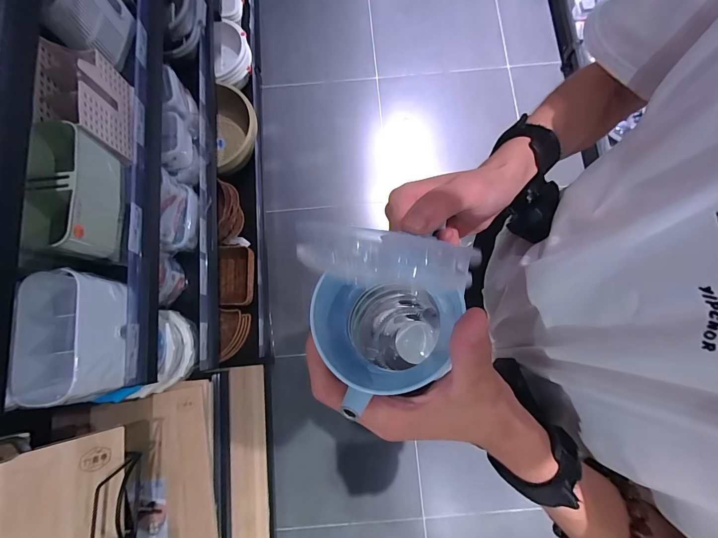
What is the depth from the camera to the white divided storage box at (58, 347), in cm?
56.9
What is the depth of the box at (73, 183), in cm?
59.6
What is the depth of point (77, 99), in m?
0.605
